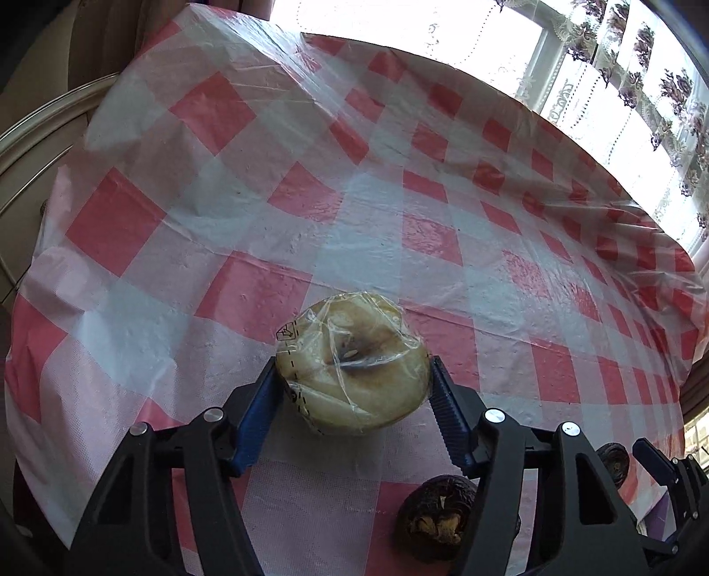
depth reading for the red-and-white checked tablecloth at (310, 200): 22.4 cm
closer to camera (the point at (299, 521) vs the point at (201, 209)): the point at (299, 521)
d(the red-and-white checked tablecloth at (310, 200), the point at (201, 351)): 15.6 cm
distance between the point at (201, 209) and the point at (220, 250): 3.7 cm
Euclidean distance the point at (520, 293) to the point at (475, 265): 5.3 cm
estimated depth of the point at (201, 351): 12.0 cm
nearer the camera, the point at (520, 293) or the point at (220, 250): the point at (220, 250)
